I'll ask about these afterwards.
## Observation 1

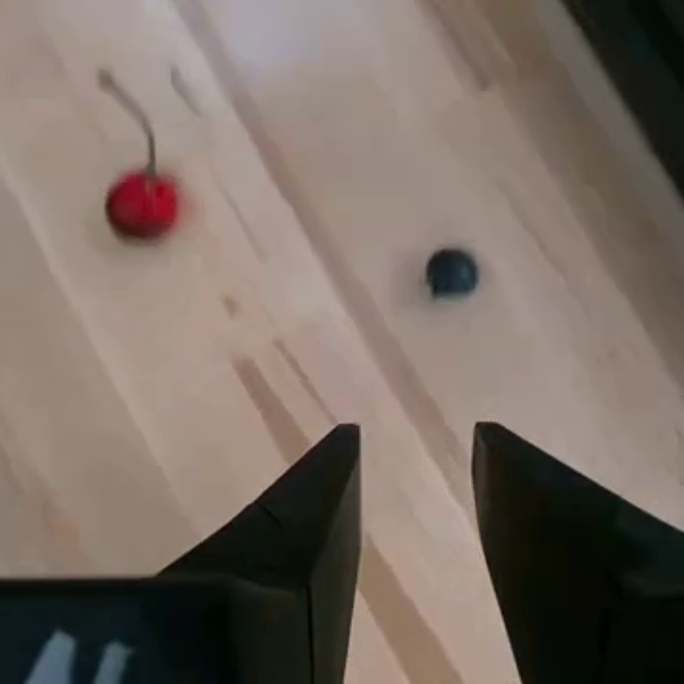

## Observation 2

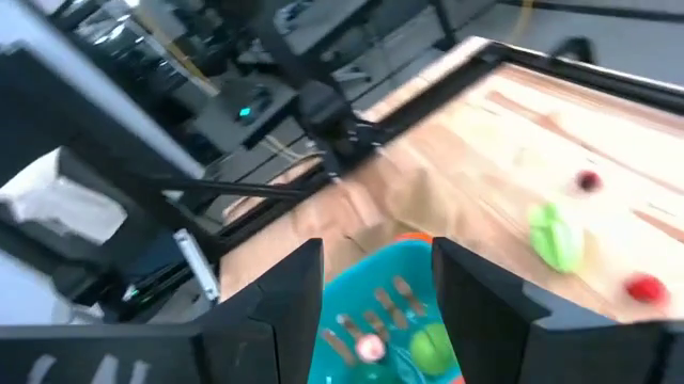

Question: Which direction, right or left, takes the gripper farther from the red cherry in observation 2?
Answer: left

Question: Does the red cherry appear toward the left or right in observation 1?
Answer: left

